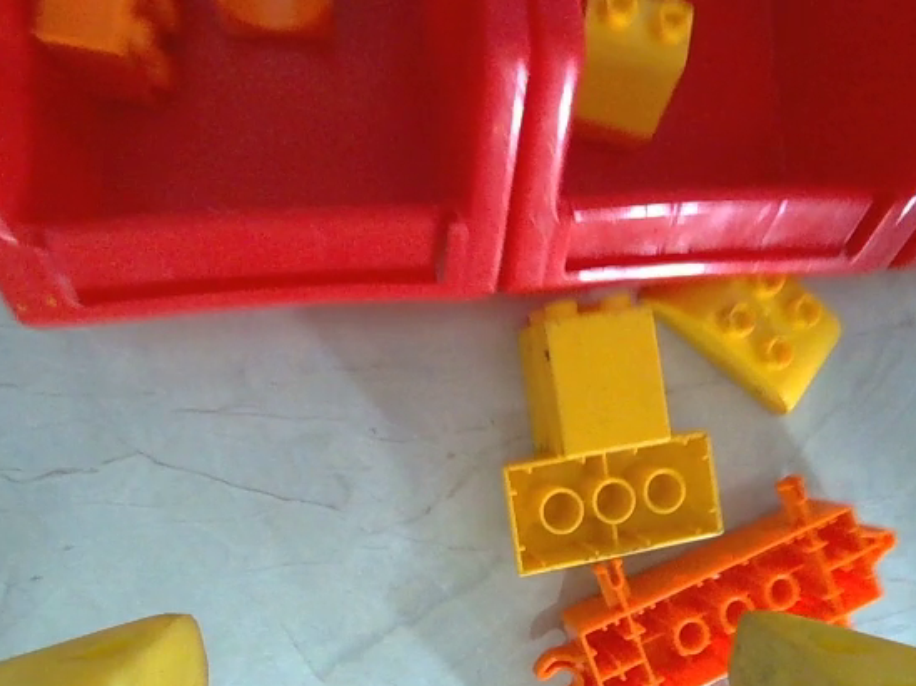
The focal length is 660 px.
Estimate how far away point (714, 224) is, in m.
0.176
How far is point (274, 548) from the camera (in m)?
0.196
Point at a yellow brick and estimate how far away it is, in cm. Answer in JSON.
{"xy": [606, 504], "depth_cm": 19.5}
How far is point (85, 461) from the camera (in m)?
0.187
